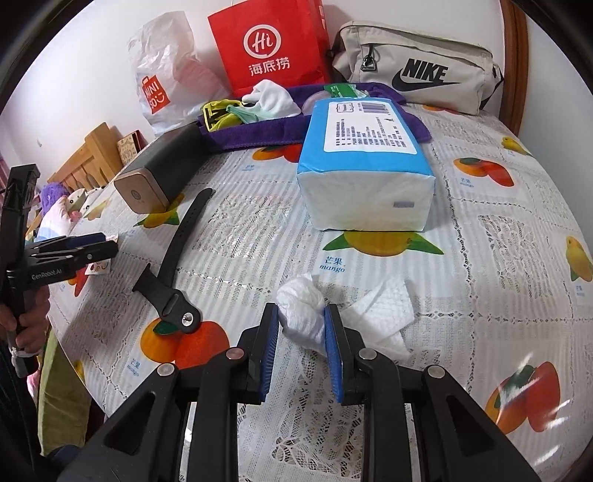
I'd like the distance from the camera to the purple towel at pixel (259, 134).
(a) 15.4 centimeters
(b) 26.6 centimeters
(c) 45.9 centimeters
b
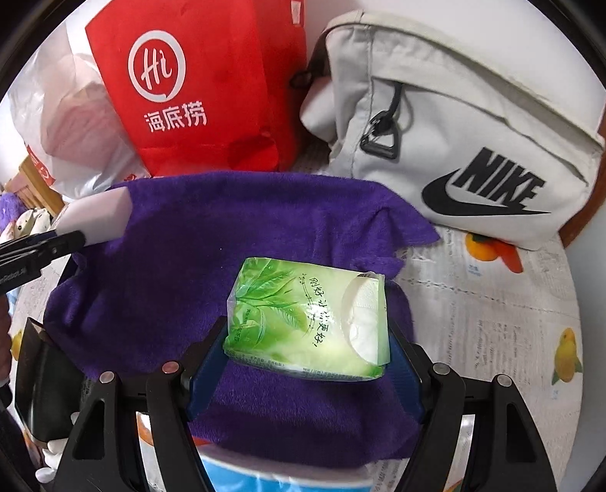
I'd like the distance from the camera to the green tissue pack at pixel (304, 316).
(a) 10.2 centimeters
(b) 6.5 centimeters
a
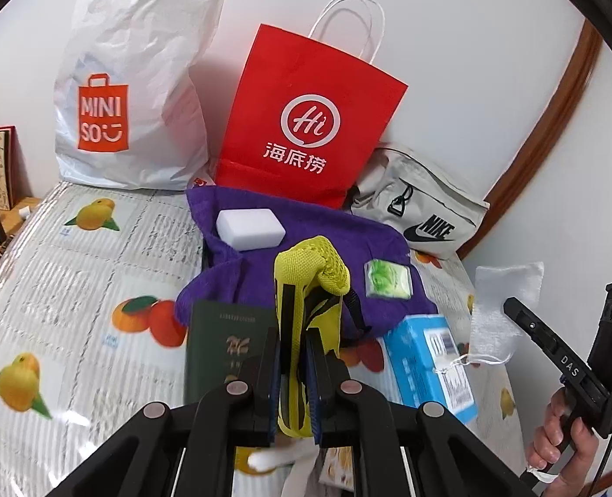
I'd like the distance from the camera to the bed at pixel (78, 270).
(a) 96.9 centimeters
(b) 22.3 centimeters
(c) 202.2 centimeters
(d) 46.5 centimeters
b
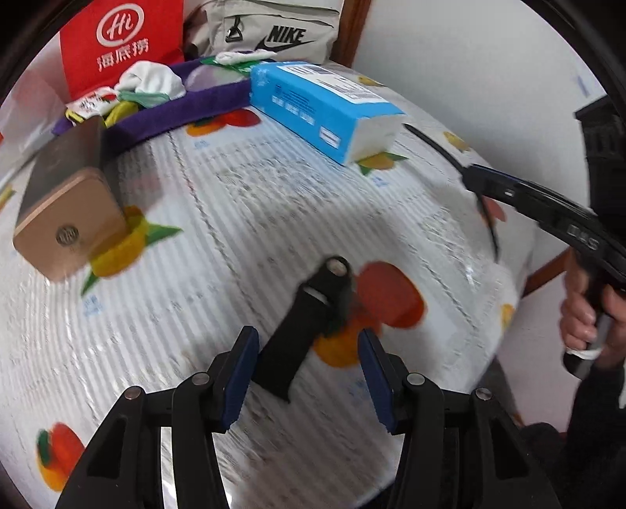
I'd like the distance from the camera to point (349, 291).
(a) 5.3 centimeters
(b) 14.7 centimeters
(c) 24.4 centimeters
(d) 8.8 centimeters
b
